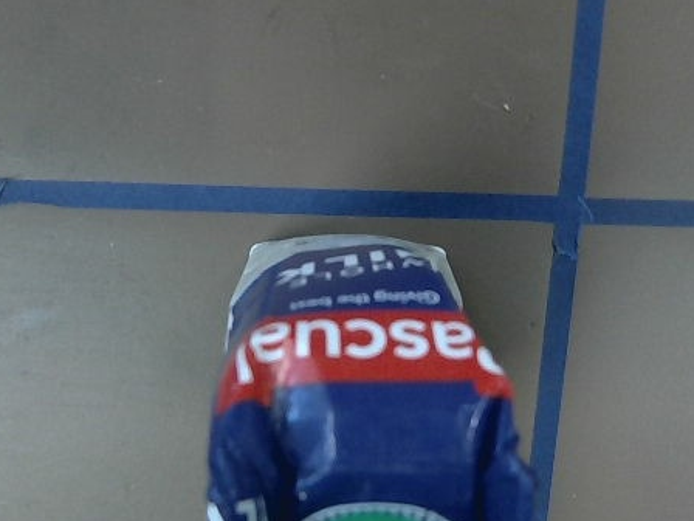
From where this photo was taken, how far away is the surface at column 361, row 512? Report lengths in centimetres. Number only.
10.2
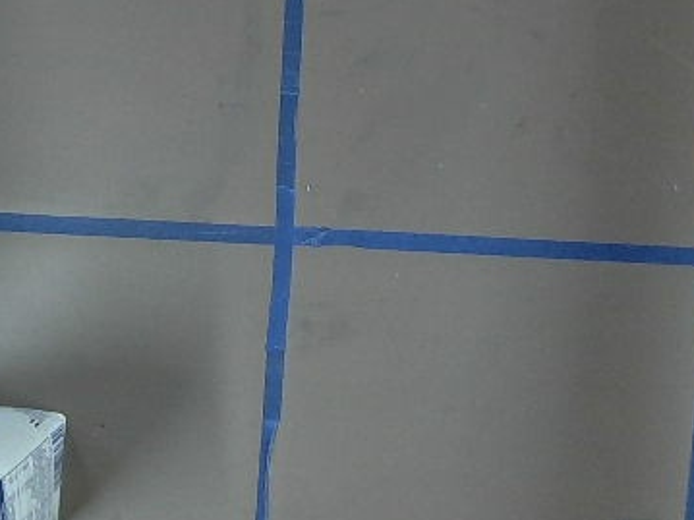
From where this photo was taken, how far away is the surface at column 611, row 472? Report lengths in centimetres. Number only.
51.1
